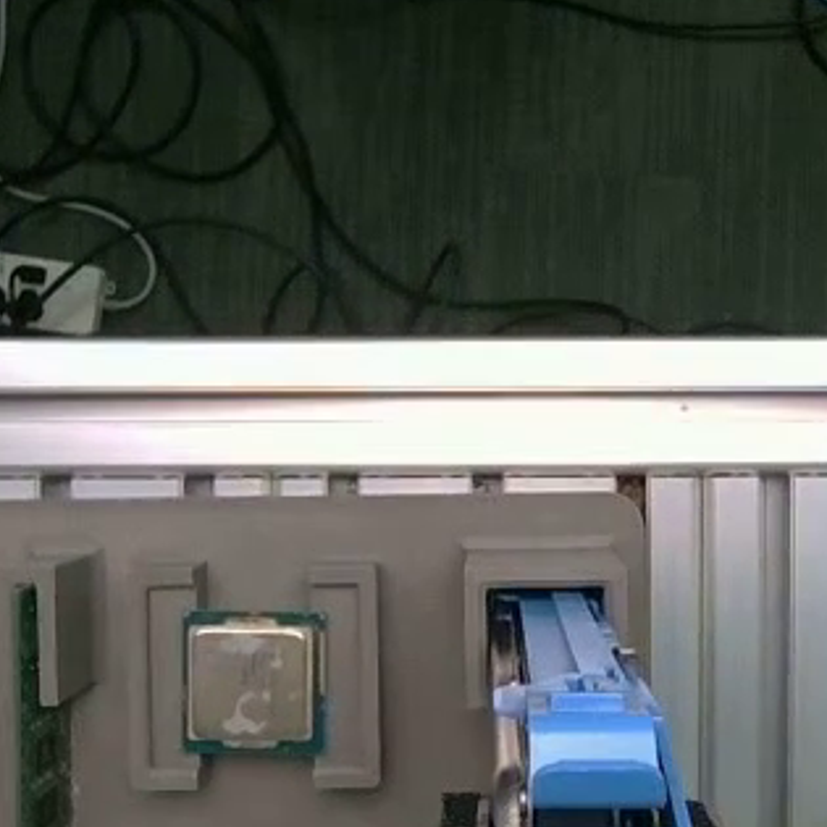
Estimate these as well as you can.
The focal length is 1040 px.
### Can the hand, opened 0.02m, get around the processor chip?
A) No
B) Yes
A

